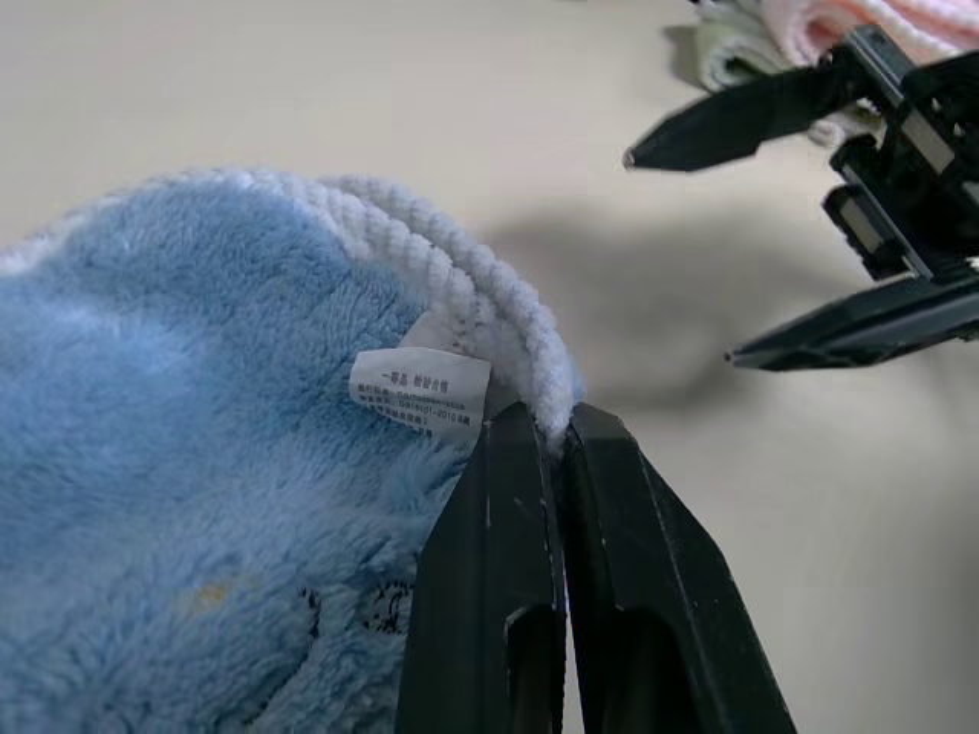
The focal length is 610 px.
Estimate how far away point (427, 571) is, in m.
0.062
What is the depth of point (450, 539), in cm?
6.5
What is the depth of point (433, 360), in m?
0.110
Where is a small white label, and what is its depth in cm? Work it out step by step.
Position in the image: (421, 389)
Edge pixels: (409, 426), (428, 347)
Size in pixels = √((428 - 409)² + (426 - 347)²) = 81 px
Physical size ≈ 1.5 cm
Depth = focal length × physical size / size in pixels = 610 × 1.5 / 81 = 11.3 cm
